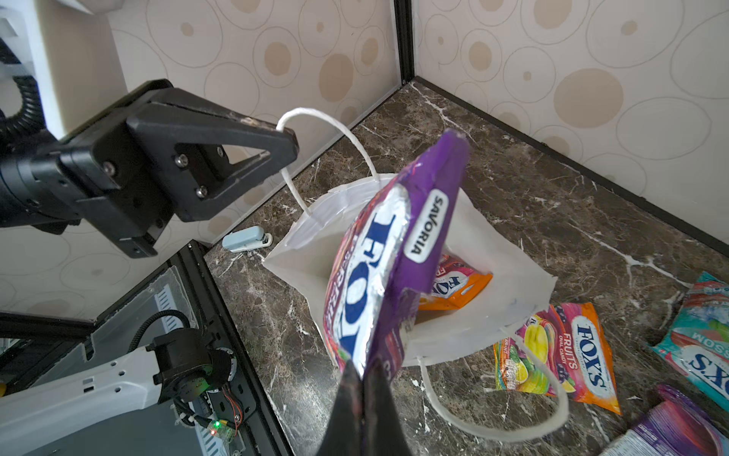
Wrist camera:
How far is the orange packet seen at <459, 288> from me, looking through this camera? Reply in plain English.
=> 337 mm or so.
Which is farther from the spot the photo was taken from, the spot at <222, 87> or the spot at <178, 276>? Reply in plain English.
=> I'd go with the spot at <178, 276>.
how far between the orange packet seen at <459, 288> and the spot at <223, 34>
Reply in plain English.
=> Straight line: 551 mm.
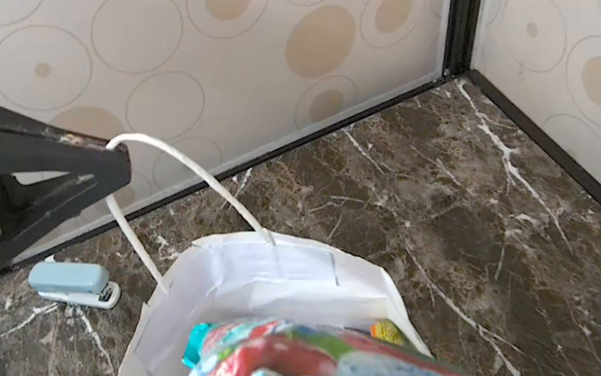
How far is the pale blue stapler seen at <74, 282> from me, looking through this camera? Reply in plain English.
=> 584 mm or so.
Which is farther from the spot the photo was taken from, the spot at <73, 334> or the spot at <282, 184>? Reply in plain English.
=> I'd go with the spot at <282, 184>.
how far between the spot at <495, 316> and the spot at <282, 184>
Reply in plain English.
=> Straight line: 286 mm.
